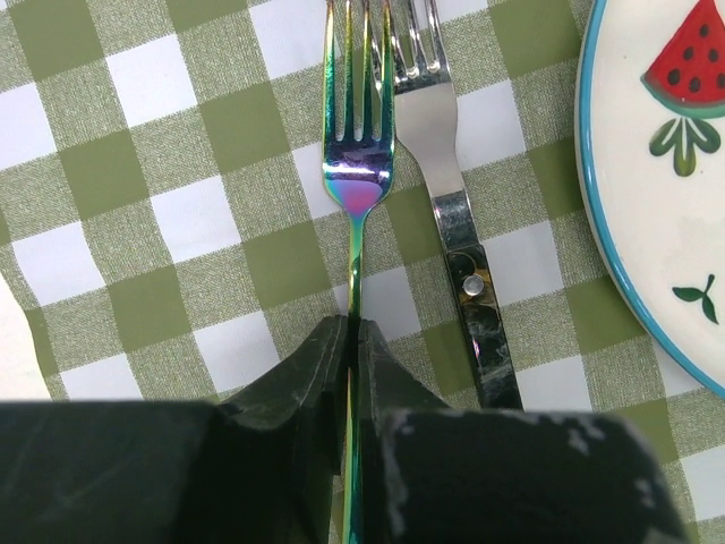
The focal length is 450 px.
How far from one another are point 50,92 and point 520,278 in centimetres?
16.9

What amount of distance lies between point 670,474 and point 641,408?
0.027m

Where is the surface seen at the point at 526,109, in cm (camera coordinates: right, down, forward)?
(5.2, -5.4, 14.4)

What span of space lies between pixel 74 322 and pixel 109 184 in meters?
0.050

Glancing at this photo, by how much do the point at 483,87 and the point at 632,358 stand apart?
0.344 feet

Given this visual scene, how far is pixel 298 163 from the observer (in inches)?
5.78

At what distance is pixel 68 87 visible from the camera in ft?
0.478

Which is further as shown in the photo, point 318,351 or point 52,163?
point 52,163

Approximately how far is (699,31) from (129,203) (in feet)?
0.620

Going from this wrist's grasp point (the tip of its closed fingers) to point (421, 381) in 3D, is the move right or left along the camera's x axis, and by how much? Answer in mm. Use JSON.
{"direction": "right", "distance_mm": 23}

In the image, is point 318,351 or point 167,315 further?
point 167,315

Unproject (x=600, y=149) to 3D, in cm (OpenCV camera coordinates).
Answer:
(7.1, -3.9, 13.4)

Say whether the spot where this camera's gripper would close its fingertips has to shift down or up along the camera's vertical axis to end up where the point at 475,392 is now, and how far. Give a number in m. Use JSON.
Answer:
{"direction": "down", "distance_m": 0.024}

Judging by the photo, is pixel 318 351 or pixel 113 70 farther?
pixel 113 70

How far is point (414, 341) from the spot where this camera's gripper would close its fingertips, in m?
0.022

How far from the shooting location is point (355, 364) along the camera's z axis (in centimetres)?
13.9

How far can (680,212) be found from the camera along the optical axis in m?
0.139

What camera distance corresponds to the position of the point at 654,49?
0.440 ft

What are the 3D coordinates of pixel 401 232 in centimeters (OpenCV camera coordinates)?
(1.1, -1.4, 14.8)

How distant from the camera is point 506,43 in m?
0.142

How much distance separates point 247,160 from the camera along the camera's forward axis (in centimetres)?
14.7

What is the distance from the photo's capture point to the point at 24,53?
145 millimetres

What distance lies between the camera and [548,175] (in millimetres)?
146

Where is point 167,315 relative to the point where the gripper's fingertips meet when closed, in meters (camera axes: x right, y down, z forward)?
(-0.064, -0.003, 0.002)

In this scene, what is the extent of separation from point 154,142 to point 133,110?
0.49 inches
